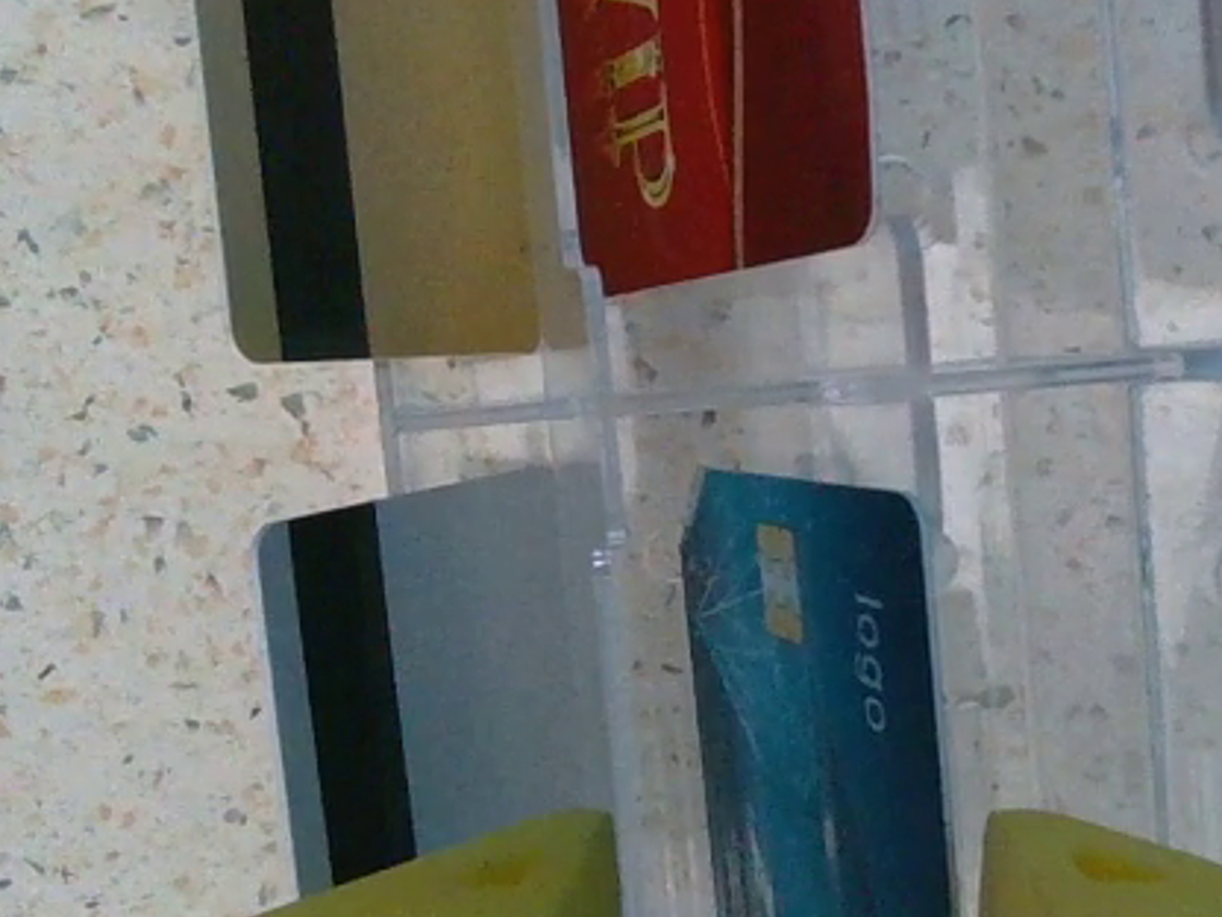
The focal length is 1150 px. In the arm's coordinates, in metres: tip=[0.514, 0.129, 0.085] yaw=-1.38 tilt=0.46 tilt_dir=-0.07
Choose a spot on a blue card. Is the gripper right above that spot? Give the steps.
Blue card: pixel (823, 780)
Going straight down, the gripper lands at: (779, 803)
Offset right in the image ≈ 0.004 m
Offset up in the image ≈ 0.002 m
Image right, in the arm's axes = (cos(yaw), sin(yaw)) = (cos(-1.38), sin(-1.38)) = (0.190, -0.982)
Image up, in the arm's axes = (-sin(yaw), cos(yaw)) = (0.982, 0.190)
Move = offset right × image right + offset up × image up = 0.004 × (0.190, -0.982) + 0.002 × (0.982, 0.190) = (0.003, -0.004) m
New position = tip + move = (0.514, 0.129) + (0.003, -0.004) = (0.517, 0.125) m
Distance to move = √(0.003² + (-0.004)²) = 0.005 m
Lined up (within 0.02 m)? 0.005 < 0.02, so yes
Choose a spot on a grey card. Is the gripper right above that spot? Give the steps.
Grey card: pixel (427, 692)
Going straight down, the gripper lands at: (779, 803)
Offset right in the image ≈ -0.036 m
Offset up in the image ≈ 0.007 m
Image right, in the arm's axes = (cos(yaw), sin(yaw)) = (cos(-1.38), sin(-1.38)) = (0.190, -0.982)
Image up, in the arm's axes = (-sin(yaw), cos(yaw)) = (0.982, 0.190)
Move = offset right × image right + offset up × image up = -0.036 × (0.190, -0.982) + 0.007 × (0.982, 0.190) = (0.000, 0.037) m
New position = tip + move = (0.514, 0.129) + (0.000, 0.037) = (0.514, 0.166) m
Distance to move = √(0.000² + 0.037²) = 0.037 m
Lined up (within 0.02 m)? 0.037 ≥ 0.02, so no
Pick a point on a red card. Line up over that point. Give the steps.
Red card: pixel (721, 1)
Going straight down, the gripper lands at: (779, 803)
Offset right in the image ≈ -0.005 m
Offset up in the image ≈ 0.071 m
Image right, in the arm's axes = (cos(yaw), sin(yaw)) = (cos(-1.38), sin(-1.38)) = (0.190, -0.982)
Image up, in the arm's axes = (-sin(yaw), cos(yaw)) = (0.982, 0.190)
Move = offset right × image right + offset up × image up = -0.005 × (0.190, -0.982) + 0.071 × (0.982, 0.190) = (0.069, 0.018) m
New position = tip + move = (0.514, 0.129) + (0.069, 0.018) = (0.583, 0.147) m
Distance to move = √(0.069² + 0.018²) = 0.071 m
Lined up before moving (within 0.02 m)? 0.071 ≥ 0.02, so no
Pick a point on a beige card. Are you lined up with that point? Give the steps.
Beige card: pixel (368, 45)
Going straight down, the gripper lands at: (779, 803)
Offset right in the image ≈ -0.040 m
Offset up in the image ≈ 0.076 m
Image right, in the arm's axes = (cos(yaw), sin(yaw)) = (cos(-1.38), sin(-1.38)) = (0.190, -0.982)
Image up, in the arm's axes = (-sin(yaw), cos(yaw)) = (0.982, 0.190)
Move = offset right × image right + offset up × image up = -0.040 × (0.190, -0.982) + 0.076 × (0.982, 0.190) = (0.067, 0.054) m
New position = tip + move = (0.514, 0.129) + (0.067, 0.054) = (0.581, 0.183) m
Distance to move = √(0.067² + 0.054²) = 0.086 m
Lined up (within 0.02 m)? 0.086 ≥ 0.02, so no
